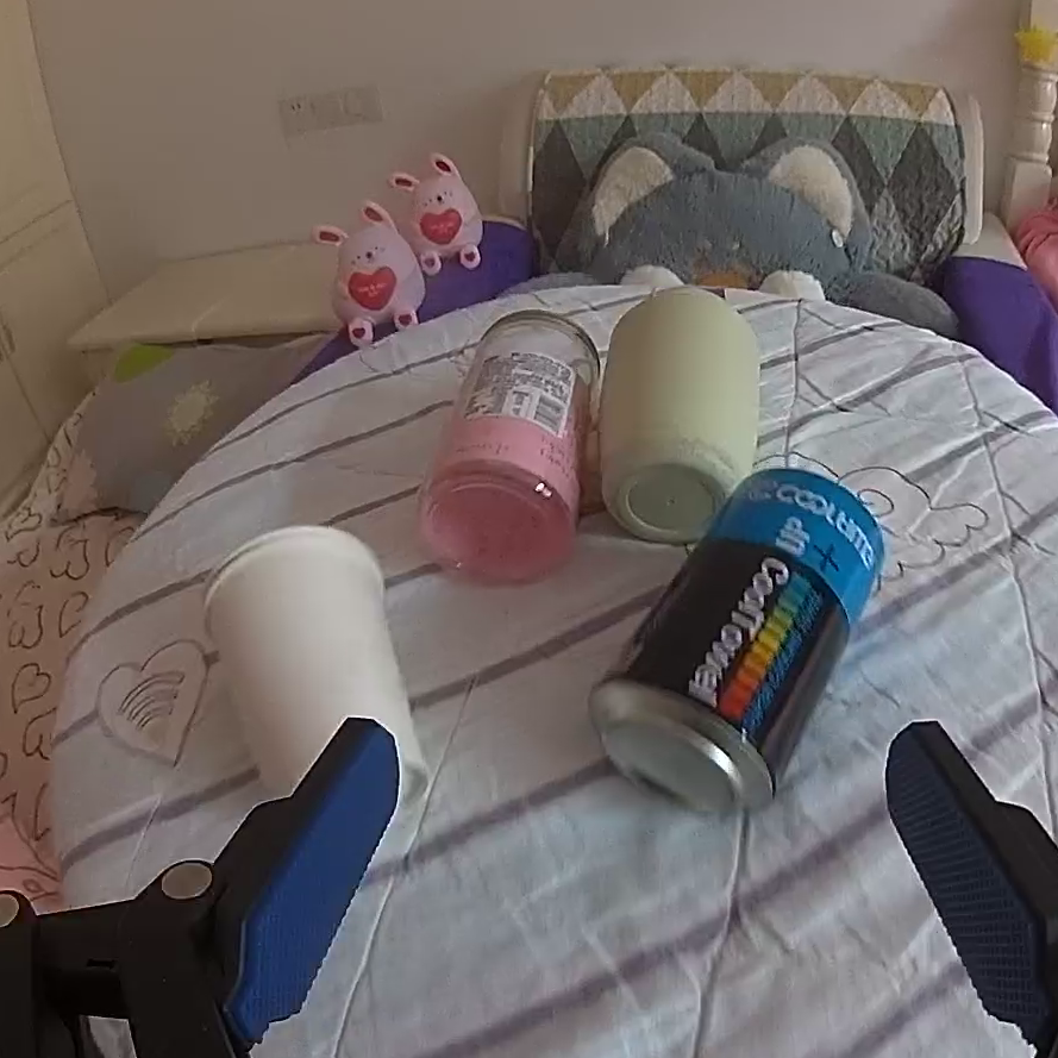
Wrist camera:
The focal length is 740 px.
Would the test x > width / 2 evaluate to true for the white paper cup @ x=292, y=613?
Options: yes | no

no

Which way does the pink jar slide in the picture if it's pulled away from the white paper cup, left or right?
Options: right | left

right

